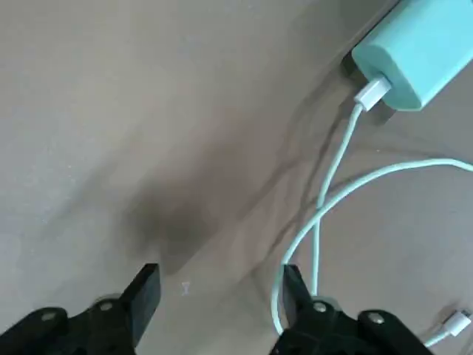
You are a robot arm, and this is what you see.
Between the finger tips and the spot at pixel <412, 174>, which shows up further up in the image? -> In the image, the spot at pixel <412, 174> appears further up.
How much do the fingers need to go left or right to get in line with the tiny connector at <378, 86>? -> Just about 3.1 inches right.
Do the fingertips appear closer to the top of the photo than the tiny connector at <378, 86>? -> No.
